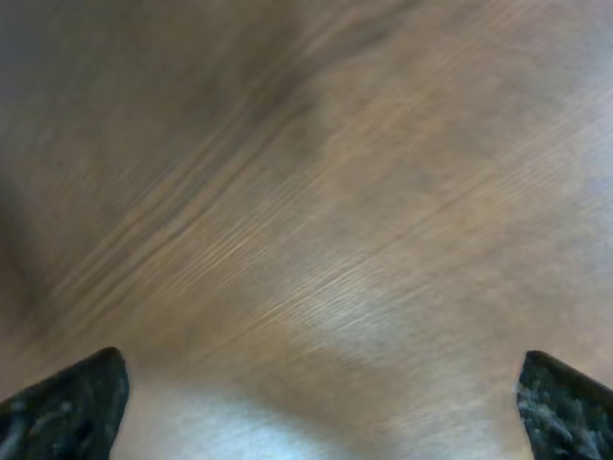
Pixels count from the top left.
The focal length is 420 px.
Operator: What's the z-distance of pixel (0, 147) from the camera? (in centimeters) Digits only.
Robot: 26.4
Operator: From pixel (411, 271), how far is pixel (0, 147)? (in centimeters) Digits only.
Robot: 26.0
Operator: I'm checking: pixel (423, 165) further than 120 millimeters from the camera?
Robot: yes
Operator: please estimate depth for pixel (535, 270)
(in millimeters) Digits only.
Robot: 185
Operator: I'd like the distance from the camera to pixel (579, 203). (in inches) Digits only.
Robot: 6.5
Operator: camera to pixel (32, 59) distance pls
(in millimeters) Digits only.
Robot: 225
